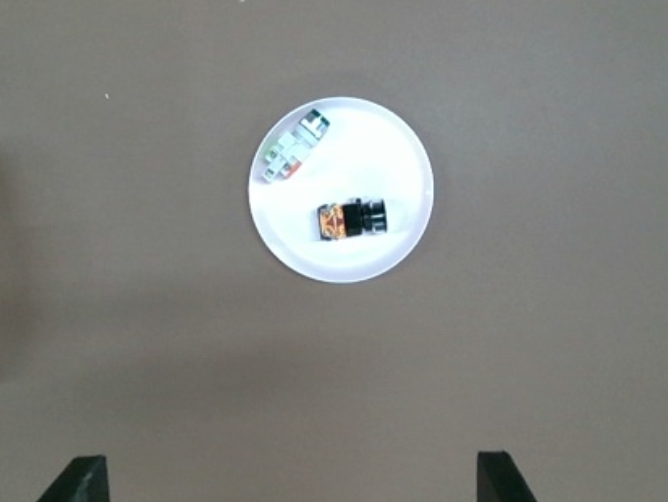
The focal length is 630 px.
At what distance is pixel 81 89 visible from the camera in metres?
0.631

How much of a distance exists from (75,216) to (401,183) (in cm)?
33.8

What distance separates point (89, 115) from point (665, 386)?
663 mm

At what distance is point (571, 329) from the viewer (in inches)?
25.82

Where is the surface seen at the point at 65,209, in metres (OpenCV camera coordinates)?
(-0.277, -0.043, 0.643)

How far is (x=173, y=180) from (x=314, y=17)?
0.218m

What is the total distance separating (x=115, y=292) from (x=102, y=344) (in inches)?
2.24

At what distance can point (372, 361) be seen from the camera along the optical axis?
659 millimetres

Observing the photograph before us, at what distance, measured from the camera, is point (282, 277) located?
2.134ft

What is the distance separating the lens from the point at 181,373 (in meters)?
0.660

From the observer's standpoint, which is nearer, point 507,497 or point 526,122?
point 507,497

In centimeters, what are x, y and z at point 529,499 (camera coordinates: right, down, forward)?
(3.9, 4.9, 12.5)

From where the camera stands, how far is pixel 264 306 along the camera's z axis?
0.653 metres

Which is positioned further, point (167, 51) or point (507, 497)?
point (167, 51)

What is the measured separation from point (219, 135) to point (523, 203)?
1.047 feet

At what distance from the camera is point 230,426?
666mm

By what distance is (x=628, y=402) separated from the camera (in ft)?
2.178

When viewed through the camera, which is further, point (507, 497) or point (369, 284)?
point (369, 284)

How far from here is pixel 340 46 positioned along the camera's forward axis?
627 millimetres

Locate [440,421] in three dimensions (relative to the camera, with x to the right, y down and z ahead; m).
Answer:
(0.113, 0.180, 0.666)

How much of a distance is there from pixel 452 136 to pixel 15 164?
44.9 cm
